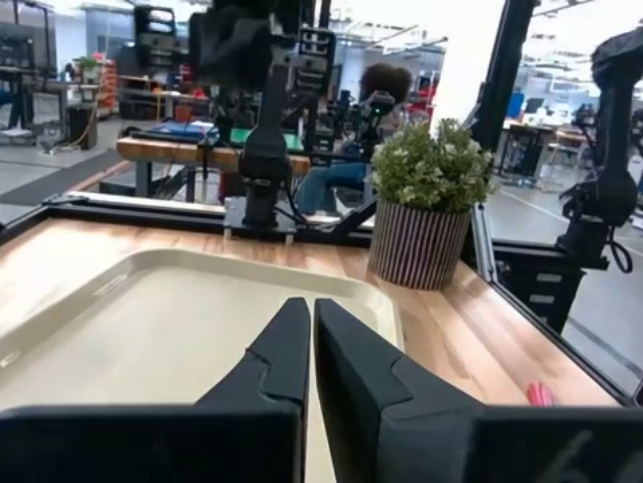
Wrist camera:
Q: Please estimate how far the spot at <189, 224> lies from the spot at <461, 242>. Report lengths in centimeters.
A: 43.4 cm
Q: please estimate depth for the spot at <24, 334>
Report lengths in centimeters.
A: 35.9 cm
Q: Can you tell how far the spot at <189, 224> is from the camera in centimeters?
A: 72.5 cm
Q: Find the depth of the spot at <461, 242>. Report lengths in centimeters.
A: 63.9 cm
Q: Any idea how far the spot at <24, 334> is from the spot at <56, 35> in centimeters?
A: 503.6 cm
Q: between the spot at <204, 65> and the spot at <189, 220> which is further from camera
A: the spot at <189, 220>
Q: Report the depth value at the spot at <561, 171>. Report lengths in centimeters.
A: 458.5 cm
